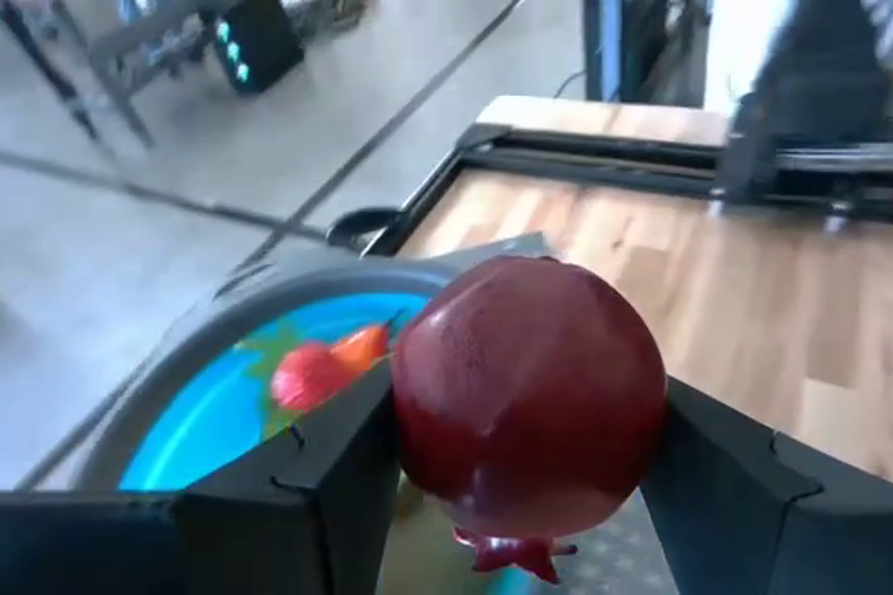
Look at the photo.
If you sort the strawberry at (310, 377) and the dark red pomegranate at (531, 402) by negative x ascending, which is at index 0, the strawberry at (310, 377) or the dark red pomegranate at (531, 402)?
Answer:
the dark red pomegranate
If someone pokes the right side of the dark red pomegranate at (531, 402) from the camera's perspective, does it slide closer or farther with respect to the strawberry at (310, 377)?
Answer:
closer
